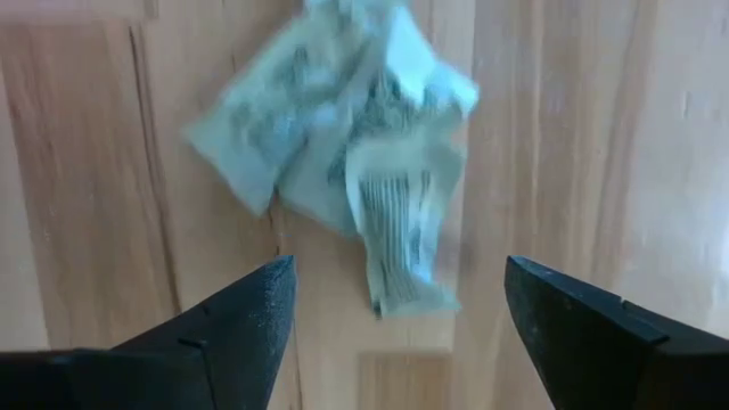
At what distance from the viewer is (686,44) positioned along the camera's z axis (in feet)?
0.356

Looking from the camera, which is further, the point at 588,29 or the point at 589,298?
the point at 588,29

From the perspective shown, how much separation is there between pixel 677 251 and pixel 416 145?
0.311 ft

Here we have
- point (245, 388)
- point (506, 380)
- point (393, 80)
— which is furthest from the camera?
point (506, 380)

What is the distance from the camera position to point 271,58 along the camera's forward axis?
0.102m

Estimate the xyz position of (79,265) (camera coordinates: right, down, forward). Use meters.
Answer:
(-0.091, 0.019, 0.114)

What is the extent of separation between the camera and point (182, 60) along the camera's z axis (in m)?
0.104

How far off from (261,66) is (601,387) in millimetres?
109

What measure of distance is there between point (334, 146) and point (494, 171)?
0.050 metres

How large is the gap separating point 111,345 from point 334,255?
0.261ft

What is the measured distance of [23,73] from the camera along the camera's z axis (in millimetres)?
103

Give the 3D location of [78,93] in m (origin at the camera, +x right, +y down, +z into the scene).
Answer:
(-0.084, -0.032, 0.105)

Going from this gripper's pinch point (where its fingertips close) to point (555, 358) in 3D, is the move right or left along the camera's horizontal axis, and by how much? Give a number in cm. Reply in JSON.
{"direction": "right", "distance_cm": 3.1}

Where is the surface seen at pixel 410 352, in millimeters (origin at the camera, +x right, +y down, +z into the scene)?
(13, 49, 124)

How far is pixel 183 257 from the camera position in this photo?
115 millimetres

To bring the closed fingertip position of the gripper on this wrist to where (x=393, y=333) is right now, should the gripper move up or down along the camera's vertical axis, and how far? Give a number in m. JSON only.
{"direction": "down", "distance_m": 0.024}

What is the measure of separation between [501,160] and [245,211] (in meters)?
0.080

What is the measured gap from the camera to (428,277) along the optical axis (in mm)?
116

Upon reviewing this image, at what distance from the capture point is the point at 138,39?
4.05 inches

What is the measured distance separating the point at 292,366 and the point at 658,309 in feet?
0.412

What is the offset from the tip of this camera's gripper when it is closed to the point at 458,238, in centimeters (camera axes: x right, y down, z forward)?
(1.7, -0.8, 0.8)

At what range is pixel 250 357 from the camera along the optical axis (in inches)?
2.97

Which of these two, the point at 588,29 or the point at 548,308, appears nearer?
the point at 548,308

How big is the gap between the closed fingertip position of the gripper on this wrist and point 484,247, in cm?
2.8

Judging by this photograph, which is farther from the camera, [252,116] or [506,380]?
[506,380]

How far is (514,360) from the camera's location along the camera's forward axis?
126 mm

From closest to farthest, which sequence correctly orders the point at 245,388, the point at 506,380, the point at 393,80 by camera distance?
the point at 245,388 < the point at 393,80 < the point at 506,380
